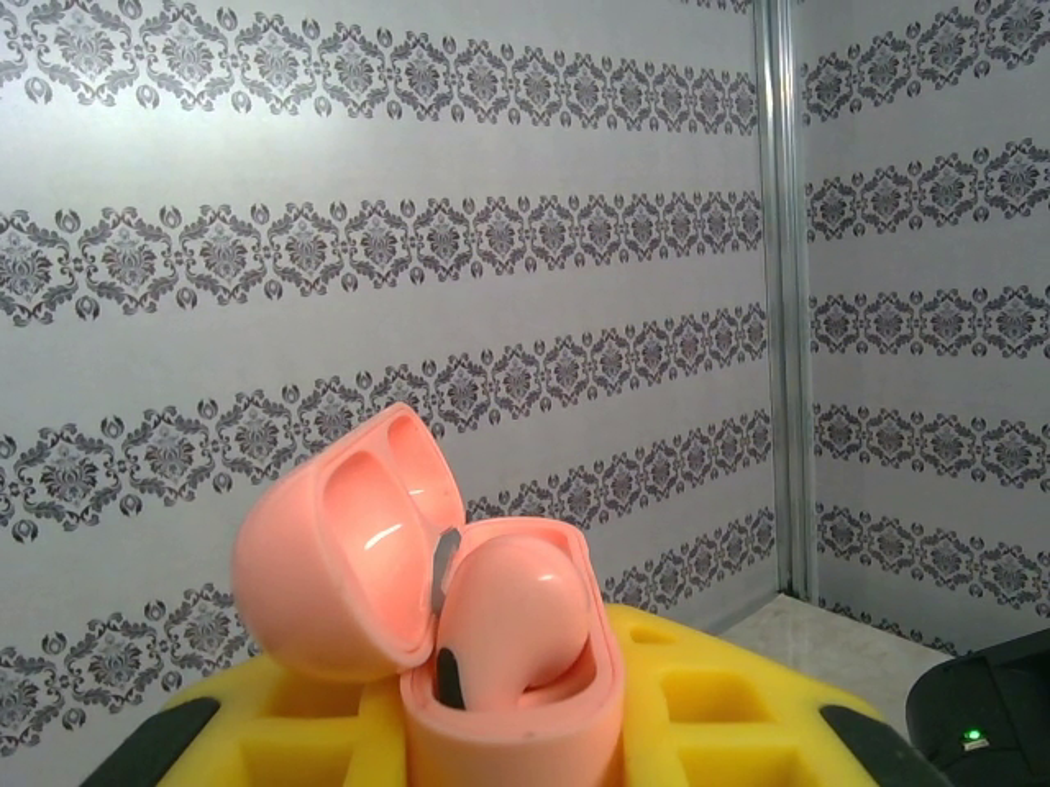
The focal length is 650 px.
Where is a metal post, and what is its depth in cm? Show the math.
Location: (786, 295)
Opposite edges: (768, 300), (807, 299)
Size in pixels = √((807 − 768)² + (300 − 299)²) = 39 px
Actual size ≈ 4.6 cm
Distance from the camera = focal length × actual size ÷ size in pixels = 650 × 4.6 ÷ 39 = 76.7 cm
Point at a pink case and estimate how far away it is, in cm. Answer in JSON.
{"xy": [558, 722], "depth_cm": 5.4}
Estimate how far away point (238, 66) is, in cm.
45.7
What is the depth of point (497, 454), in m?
0.606
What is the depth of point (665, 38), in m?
0.681
